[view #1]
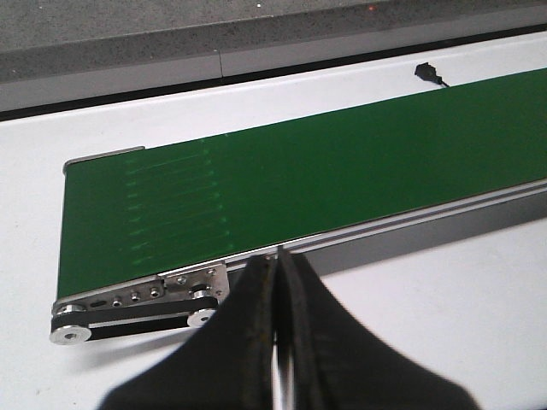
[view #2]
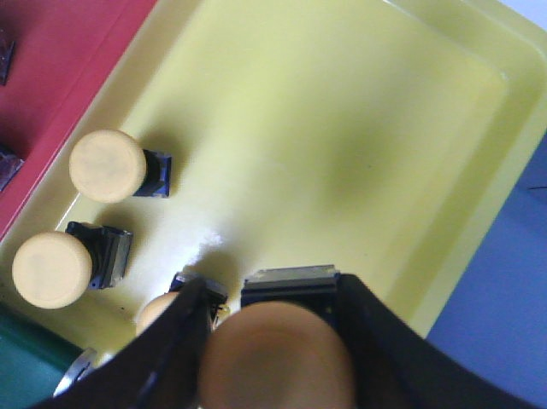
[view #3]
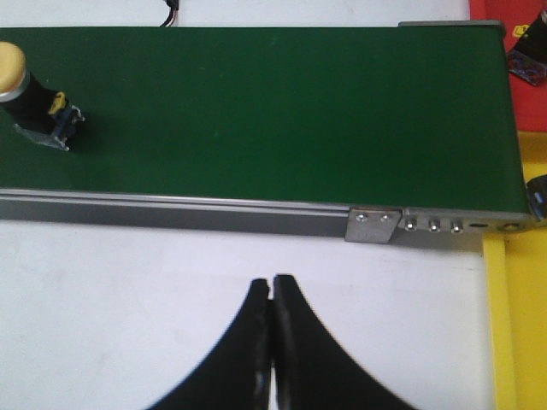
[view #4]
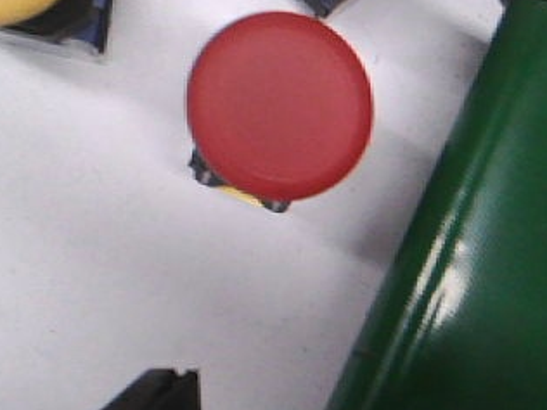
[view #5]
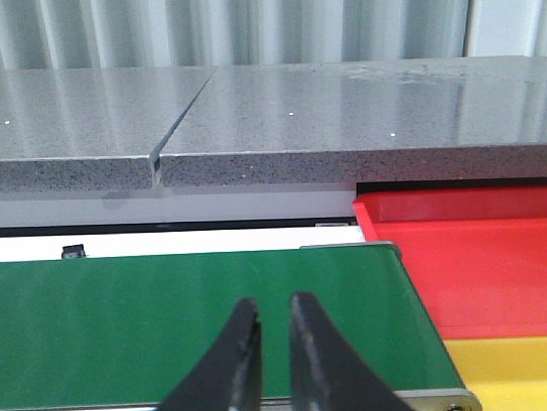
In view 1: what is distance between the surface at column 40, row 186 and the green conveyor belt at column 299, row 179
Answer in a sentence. The estimated distance from the green conveyor belt at column 299, row 179 to the surface at column 40, row 186 is 31 centimeters.
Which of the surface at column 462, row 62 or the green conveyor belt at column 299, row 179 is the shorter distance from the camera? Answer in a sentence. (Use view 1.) Comparing how far the surface at column 462, row 62 and the green conveyor belt at column 299, row 179 are from the camera, the nearer is the green conveyor belt at column 299, row 179.
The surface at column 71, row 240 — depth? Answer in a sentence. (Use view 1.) Along the camera's viewing axis, the surface at column 71, row 240 is 36 centimeters out.
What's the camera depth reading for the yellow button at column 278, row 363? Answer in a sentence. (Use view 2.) The yellow button at column 278, row 363 sits 9 centimeters from the camera.
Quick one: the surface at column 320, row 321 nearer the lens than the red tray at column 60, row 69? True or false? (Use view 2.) True
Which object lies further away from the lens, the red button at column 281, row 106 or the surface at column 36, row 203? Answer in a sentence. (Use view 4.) Of the pair the red button at column 281, row 106 and the surface at column 36, row 203, the one farther out is the surface at column 36, row 203.
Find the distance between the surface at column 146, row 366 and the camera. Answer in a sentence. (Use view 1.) Seen from the camera, the surface at column 146, row 366 lies at a depth of 36 centimeters.
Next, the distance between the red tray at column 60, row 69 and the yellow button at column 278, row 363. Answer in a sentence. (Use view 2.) Going straight from the red tray at column 60, row 69 to the yellow button at column 278, row 363 covers 28 centimeters.
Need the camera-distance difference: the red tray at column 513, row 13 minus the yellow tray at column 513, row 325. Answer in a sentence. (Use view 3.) Subtracting the depth of the yellow tray at column 513, row 325 from that of the red tray at column 513, row 13 gives 10 centimeters.
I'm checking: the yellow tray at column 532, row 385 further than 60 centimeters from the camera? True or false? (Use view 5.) False
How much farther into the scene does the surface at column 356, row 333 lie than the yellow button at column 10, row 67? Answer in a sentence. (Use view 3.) Relative to the yellow button at column 10, row 67, the surface at column 356, row 333 is further back by 6 centimeters.
